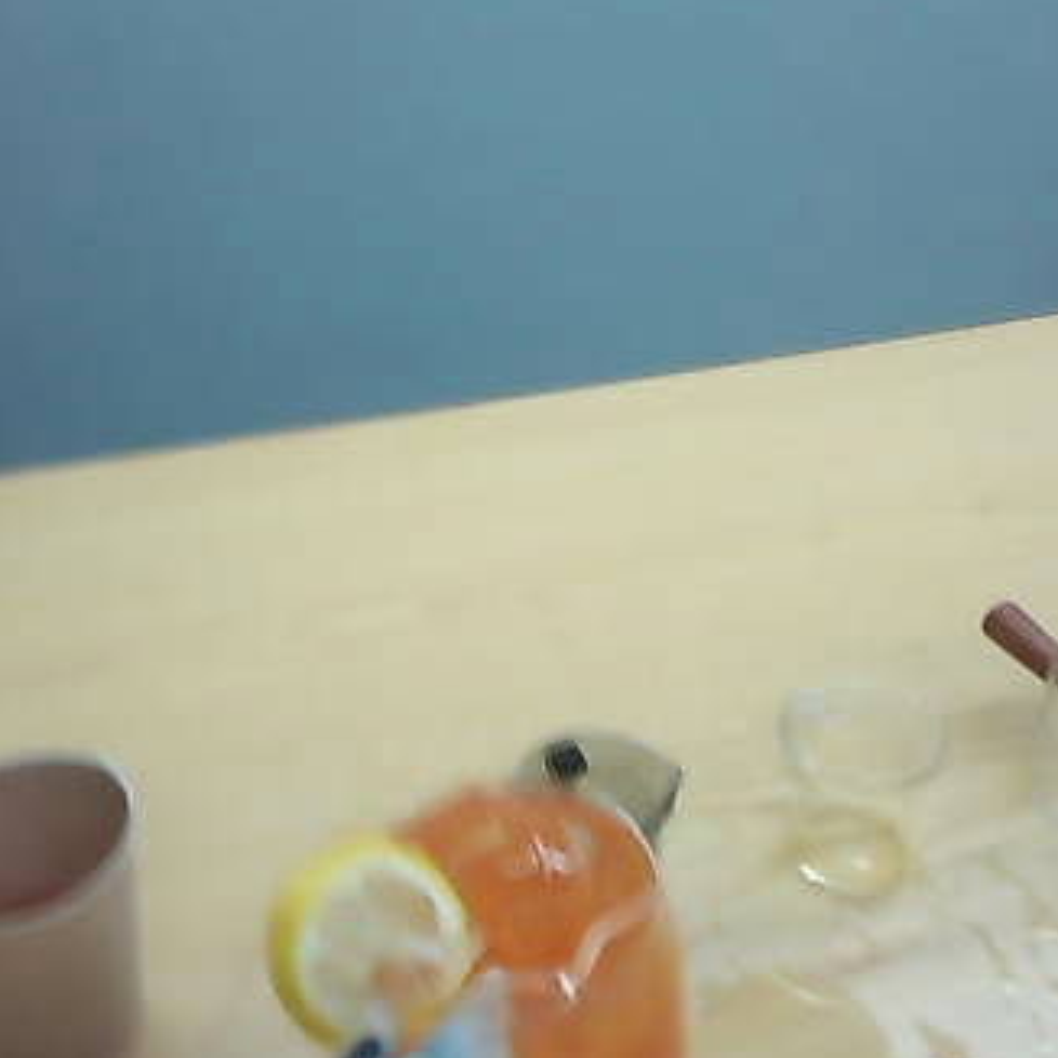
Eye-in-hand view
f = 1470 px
In real life, the one that is shorter in length out of the lemon slice and the paper cup is the lemon slice.
The lemon slice, when compared with the paper cup in the photo, sits on the right.
the lemon slice is the destination; in depth from the camera, the paper cup goes closer
